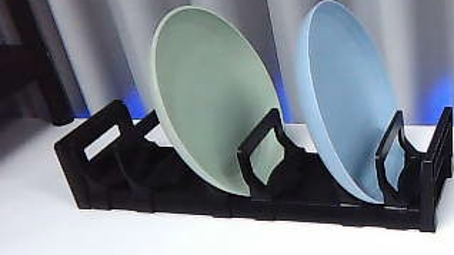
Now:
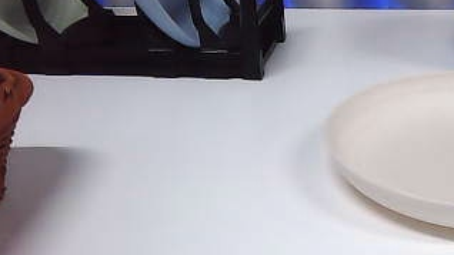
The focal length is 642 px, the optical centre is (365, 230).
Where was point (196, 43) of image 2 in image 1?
[379, 201]
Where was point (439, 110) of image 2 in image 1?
out of view
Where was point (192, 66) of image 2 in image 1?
[374, 216]
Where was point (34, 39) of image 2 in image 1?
[247, 193]
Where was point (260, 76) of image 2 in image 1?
[434, 227]
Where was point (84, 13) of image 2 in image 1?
[282, 156]
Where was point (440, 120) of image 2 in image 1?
out of view
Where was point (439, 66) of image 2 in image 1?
out of view
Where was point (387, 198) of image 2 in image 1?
out of view
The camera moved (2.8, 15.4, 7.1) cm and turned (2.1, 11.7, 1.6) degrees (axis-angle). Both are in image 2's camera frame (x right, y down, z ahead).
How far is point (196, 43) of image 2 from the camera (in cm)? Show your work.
Match in image 1: (379, 201)
Lens distortion: small
Without the rotation = (379, 201) rotated by (-2.1, -11.7, -1.6) degrees = (246, 226)
Parallax in y = 226 - 43 = 183 px
Pixels from centre = 226 - 230 = -4 px
Depth = (focal length * move down - pixels from centre * move ahead) / parallax = (642 * 15.4 - (-4) * 7.1) / 183 = (9886.8 - (-28.4)) / 183 = 9915.2 / 183 = 54.2 cm
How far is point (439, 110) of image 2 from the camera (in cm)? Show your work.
Match in image 1: out of view, so can't triangulate
Estimated depth: about 47.5 cm
